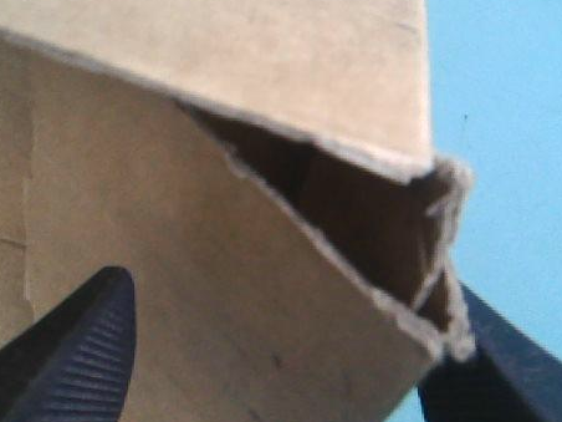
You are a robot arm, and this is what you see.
Question: From the camera's point of view, is the spot at pixel (450,29) more than 100 mm away?
a: No
b: Yes
Answer: b

Question: Which is more close to camera, the spot at pixel (454,15) or the spot at pixel (1,410)?
a: the spot at pixel (1,410)
b: the spot at pixel (454,15)
Answer: a

Question: camera distance: the spot at pixel (42,413) less than the spot at pixel (461,375)?
a: No
b: Yes
Answer: b

Question: Need depth of the spot at pixel (550,362) from the camera.
a: 60 mm
b: 90 mm
Answer: b

Question: Depth estimate for the spot at pixel (515,387), please.
a: 227 mm
b: 137 mm
c: 50 mm
d: 83 mm
Answer: d

Question: What is the true 3D distance from the spot at pixel (42,413) to the spot at pixel (1,410)?
Answer: 7 mm

